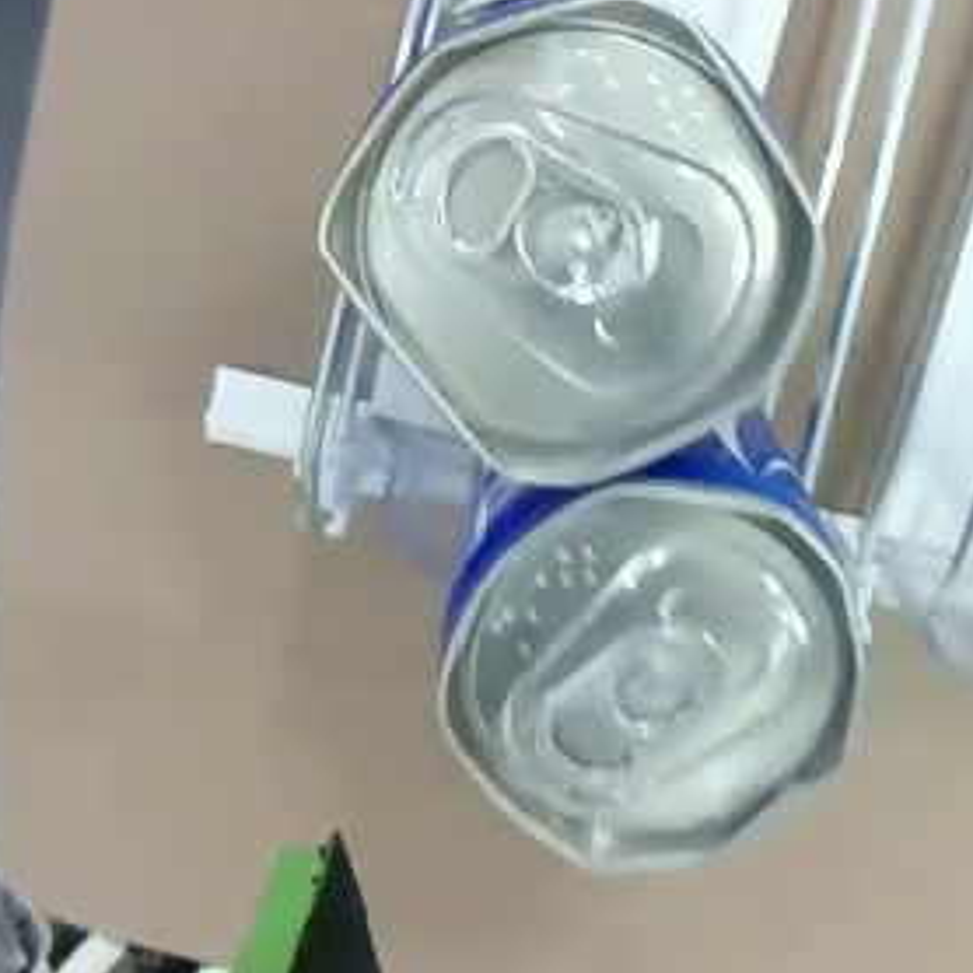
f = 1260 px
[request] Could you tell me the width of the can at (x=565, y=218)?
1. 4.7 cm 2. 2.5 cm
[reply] 1. 4.7 cm
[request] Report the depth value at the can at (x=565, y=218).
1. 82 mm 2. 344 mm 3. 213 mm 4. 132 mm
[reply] 4. 132 mm
